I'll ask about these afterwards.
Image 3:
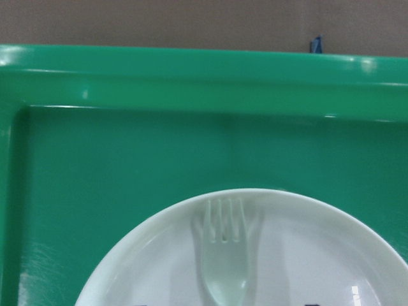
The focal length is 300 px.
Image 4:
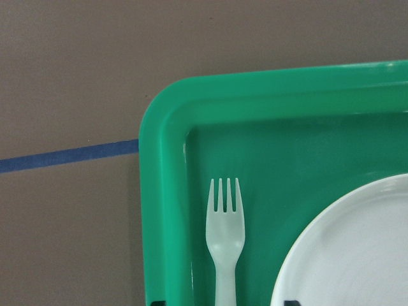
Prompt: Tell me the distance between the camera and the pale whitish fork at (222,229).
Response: 196 millimeters.

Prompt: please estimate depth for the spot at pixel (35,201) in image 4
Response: 222 millimeters.

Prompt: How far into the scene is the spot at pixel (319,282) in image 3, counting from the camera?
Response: 156 millimeters.

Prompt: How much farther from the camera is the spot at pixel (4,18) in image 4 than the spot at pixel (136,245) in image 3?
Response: 79 millimeters.

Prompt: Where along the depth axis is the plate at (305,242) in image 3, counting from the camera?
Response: 157 millimeters.

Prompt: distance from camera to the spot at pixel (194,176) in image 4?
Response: 206 millimeters.

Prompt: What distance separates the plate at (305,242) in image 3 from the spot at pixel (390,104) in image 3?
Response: 83 millimeters.

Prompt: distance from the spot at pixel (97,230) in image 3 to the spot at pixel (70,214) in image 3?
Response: 19 millimeters.

